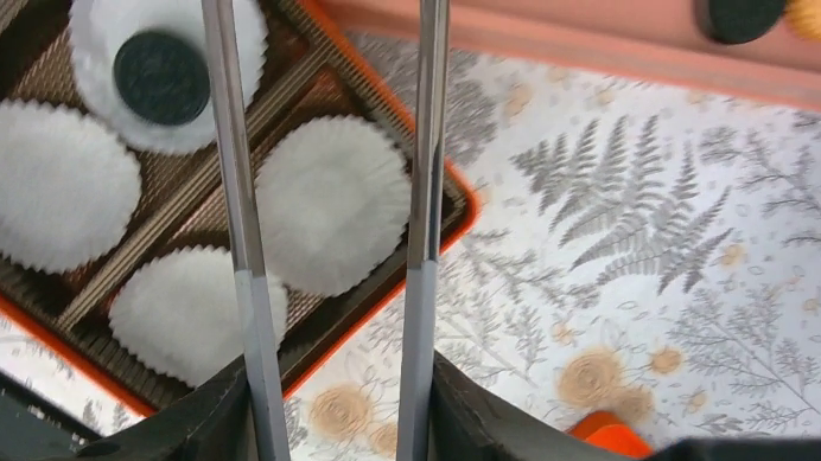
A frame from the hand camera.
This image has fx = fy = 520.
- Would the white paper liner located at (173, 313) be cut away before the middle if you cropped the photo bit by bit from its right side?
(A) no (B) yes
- A
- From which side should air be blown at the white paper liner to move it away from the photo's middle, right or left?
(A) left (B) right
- B
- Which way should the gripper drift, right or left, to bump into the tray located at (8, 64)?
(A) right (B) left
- B
